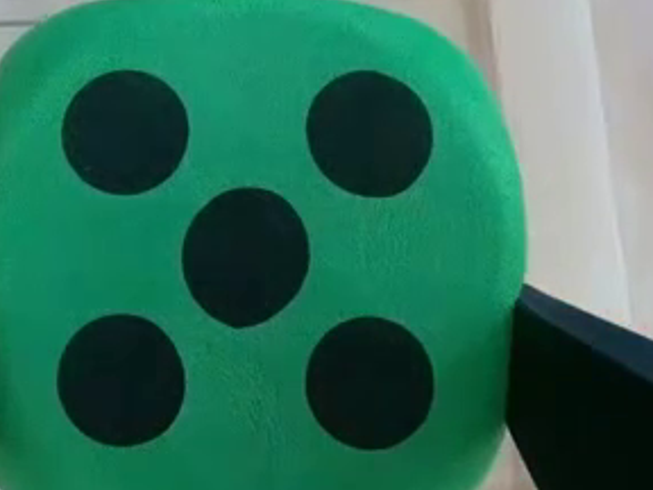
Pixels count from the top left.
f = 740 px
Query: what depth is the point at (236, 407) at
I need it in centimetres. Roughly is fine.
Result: Its depth is about 10 centimetres.
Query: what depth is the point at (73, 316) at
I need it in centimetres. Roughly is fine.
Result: Its depth is about 9 centimetres.
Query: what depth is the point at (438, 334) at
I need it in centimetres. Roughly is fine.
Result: Its depth is about 10 centimetres.
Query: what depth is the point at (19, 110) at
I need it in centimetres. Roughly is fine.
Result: Its depth is about 9 centimetres.
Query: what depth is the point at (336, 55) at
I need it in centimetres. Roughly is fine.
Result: Its depth is about 10 centimetres.
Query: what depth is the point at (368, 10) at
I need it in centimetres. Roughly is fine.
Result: Its depth is about 10 centimetres.
